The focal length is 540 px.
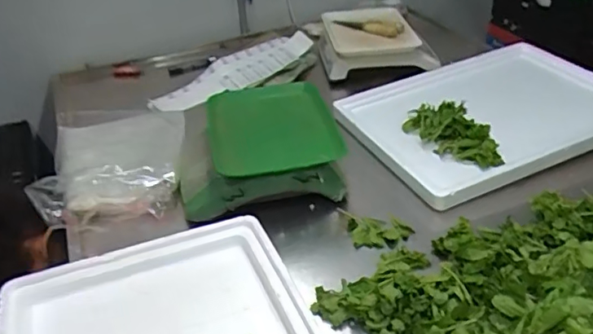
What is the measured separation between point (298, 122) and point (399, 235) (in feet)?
1.291

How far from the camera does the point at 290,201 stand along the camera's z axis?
0.934 meters

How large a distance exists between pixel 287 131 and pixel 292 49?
0.428 meters

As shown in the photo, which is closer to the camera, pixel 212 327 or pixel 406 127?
pixel 212 327

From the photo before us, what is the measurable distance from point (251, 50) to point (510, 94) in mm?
646

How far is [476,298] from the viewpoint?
704mm

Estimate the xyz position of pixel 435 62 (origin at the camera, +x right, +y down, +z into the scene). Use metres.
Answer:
(0.347, -0.261, 1.347)

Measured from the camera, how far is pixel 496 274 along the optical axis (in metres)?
0.716

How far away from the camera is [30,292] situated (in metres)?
0.718

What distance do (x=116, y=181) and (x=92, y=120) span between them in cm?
28.2

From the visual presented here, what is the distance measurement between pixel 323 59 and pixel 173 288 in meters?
0.920

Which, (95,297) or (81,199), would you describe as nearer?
(95,297)

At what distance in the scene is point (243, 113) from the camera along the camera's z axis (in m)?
1.089

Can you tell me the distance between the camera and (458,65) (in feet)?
4.106

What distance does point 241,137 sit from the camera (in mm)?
1140

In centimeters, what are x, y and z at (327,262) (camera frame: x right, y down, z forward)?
(4.8, 15.1, 85.0)

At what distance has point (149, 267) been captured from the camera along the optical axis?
0.768 m

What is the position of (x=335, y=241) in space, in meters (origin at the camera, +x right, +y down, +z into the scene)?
(0.064, 0.123, 0.890)

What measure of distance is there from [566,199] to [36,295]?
2.591ft

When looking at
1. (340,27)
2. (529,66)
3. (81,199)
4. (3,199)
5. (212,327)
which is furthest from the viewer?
(340,27)

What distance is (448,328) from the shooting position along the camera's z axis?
0.644 m

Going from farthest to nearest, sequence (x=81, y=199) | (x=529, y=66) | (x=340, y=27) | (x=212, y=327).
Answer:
(x=340, y=27)
(x=529, y=66)
(x=81, y=199)
(x=212, y=327)

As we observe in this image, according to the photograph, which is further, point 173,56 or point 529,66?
point 173,56
